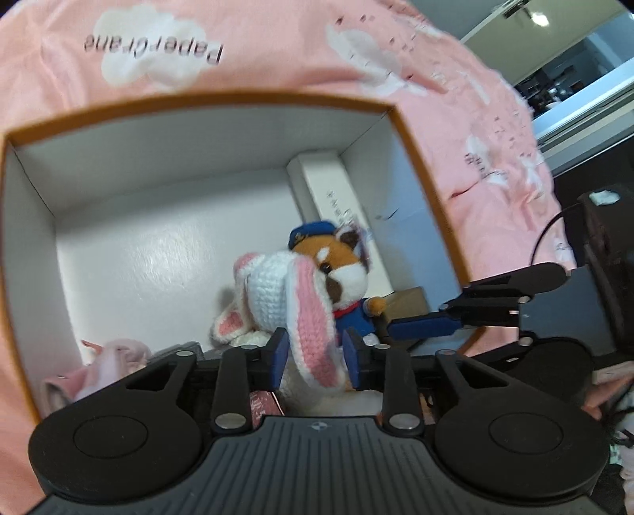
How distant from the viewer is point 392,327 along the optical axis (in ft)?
0.700

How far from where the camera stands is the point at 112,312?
0.181 metres

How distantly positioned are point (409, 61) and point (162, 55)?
1.498 feet

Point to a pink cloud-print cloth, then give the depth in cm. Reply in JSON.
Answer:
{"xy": [277, 48], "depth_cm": 28.3}

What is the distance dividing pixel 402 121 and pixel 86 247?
11.29 inches

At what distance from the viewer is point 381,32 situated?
0.412 meters

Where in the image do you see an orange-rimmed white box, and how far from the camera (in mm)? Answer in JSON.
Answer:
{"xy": [222, 101], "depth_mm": 158}

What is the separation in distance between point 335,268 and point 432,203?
10.3 centimetres

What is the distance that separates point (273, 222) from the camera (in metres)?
0.271

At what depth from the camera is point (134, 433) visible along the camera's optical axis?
48 millimetres

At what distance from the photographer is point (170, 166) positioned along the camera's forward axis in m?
0.202

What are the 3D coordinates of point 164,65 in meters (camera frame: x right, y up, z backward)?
(-0.165, 0.213, -0.231)

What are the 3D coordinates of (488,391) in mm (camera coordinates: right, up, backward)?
(45, -33, -63)

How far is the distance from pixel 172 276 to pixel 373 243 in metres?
0.186

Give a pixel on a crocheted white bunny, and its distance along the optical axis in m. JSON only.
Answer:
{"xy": [274, 289], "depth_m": 0.162}

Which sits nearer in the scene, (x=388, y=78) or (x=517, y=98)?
(x=388, y=78)

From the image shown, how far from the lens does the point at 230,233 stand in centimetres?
24.7

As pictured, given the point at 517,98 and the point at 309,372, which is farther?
the point at 517,98

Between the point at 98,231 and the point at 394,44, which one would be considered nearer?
the point at 98,231

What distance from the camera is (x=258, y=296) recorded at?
16.6 centimetres
